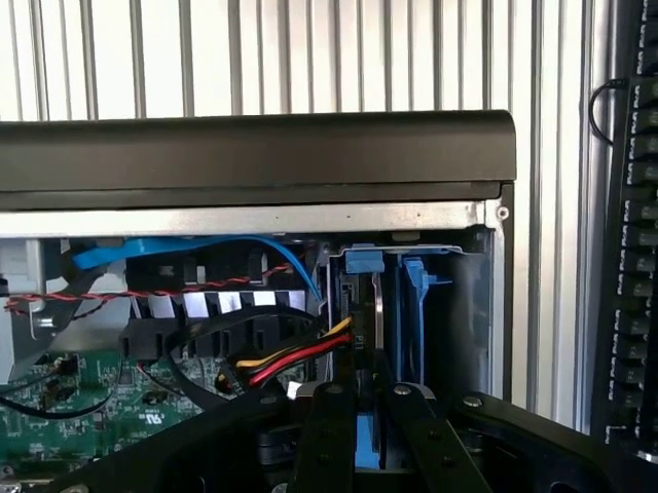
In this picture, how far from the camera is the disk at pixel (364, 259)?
18 centimeters or so.

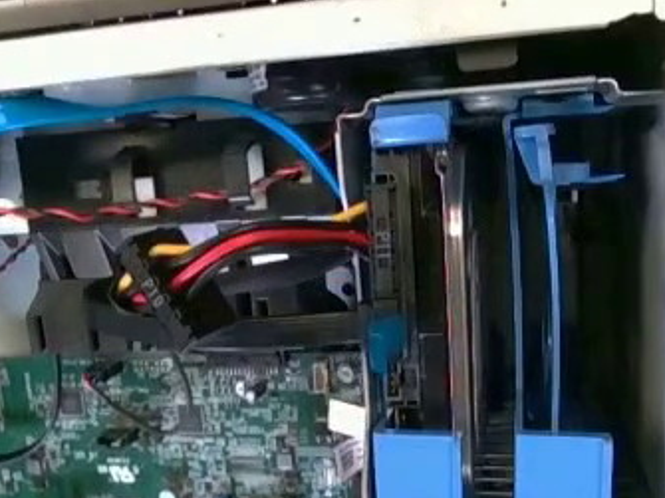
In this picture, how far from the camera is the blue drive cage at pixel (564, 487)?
17 centimeters or so.

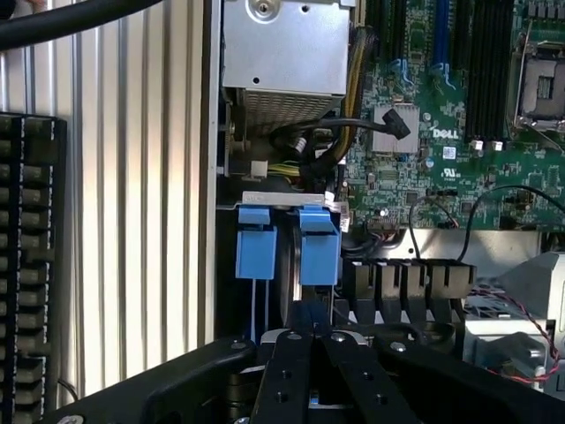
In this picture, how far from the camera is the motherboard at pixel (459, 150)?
34 centimeters or so.

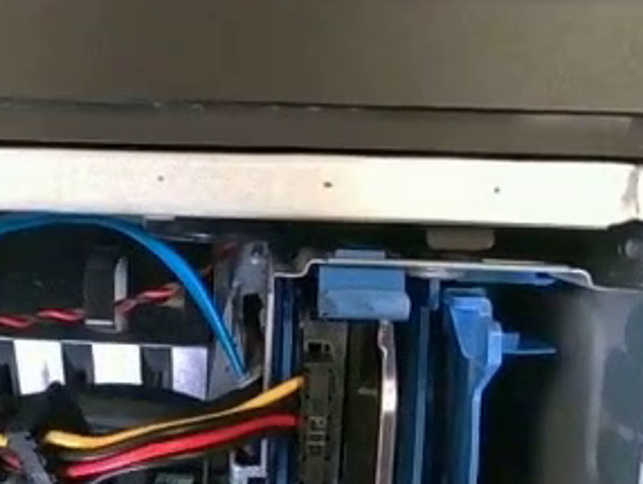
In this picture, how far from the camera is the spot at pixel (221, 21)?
15 centimeters or so.

